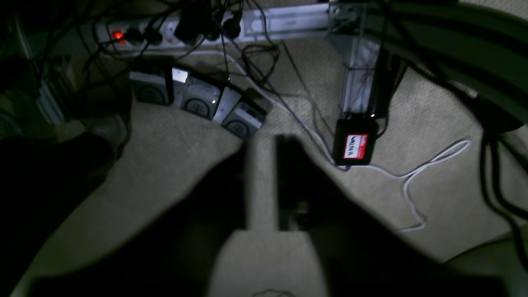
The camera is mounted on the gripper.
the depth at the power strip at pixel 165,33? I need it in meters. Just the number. 0.453
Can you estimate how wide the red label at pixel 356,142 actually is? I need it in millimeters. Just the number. 57
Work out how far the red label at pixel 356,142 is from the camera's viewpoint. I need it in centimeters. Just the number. 58.5
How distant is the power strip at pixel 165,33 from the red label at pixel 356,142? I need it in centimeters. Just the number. 50.6
